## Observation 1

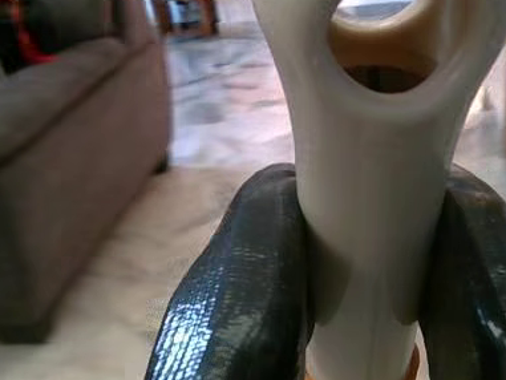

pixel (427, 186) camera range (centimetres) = 6.8
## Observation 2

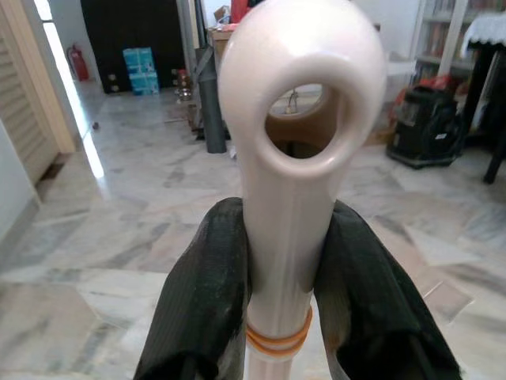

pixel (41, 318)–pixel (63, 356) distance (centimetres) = 19.0
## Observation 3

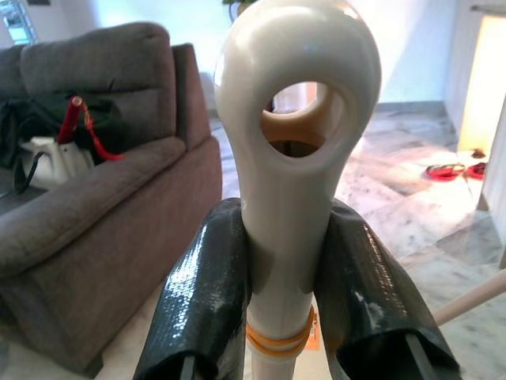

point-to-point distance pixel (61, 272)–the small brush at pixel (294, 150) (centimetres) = 91.3
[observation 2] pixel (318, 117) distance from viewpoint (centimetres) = 6.9
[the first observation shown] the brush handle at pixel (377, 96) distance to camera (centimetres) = 6.1
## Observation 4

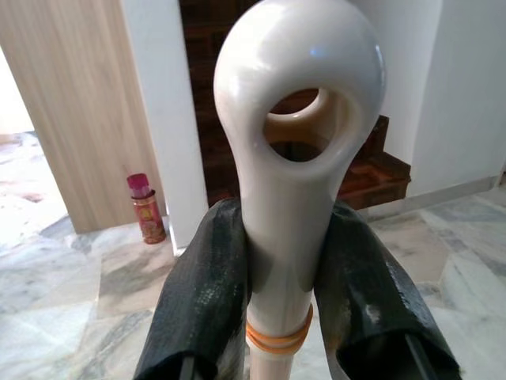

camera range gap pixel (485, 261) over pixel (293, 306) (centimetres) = 113.7
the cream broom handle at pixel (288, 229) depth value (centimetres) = 7.0
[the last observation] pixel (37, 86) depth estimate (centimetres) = 122.9
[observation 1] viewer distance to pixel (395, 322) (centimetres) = 8.7
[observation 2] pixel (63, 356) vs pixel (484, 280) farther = pixel (484, 280)
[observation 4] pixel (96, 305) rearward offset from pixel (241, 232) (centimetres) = 107.8
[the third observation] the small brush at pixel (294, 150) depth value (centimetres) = 7.5
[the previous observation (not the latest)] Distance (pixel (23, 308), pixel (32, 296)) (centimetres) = 7.4
